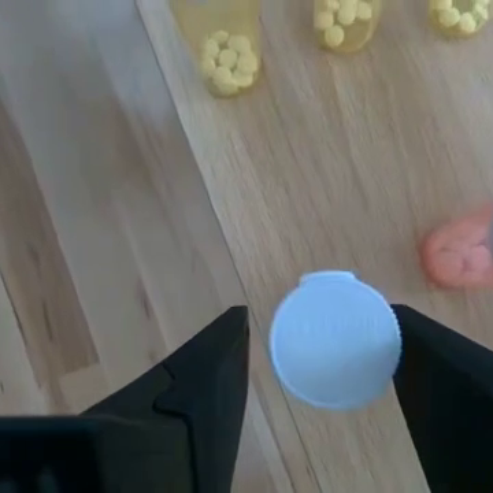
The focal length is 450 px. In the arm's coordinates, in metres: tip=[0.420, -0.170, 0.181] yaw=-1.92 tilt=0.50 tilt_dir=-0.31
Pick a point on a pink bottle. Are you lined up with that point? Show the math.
Pink bottle: at (336, 340)
Spot straight below the gripper: (326, 322)
Gap right in the picture ≈ 0.000 m
Gap up in the picture ≈ -0.003 m
Picture right, in the arm's axes = (cos(yaw), sin(yaw)) = (cos(-1.92), sin(-1.92)) = (-0.342, -0.940)
Picture up, in the arm's axes = (-sin(yaw), cos(yaw)) = (0.940, -0.342)
Move = gap right × picture right + gap up × picture up = 0.000 × (-0.342, -0.940) + (-0.003) × (0.940, -0.342) = (-0.003, 0.001) m
Goal = tip + move = (0.420, -0.170) + (-0.003, 0.001) = (0.417, -0.169) m
Length of the move = √((-0.003)² + 0.001²) = 0.003 m
Lined up (within 0.02 m)? 0.003 < 0.02, so yes
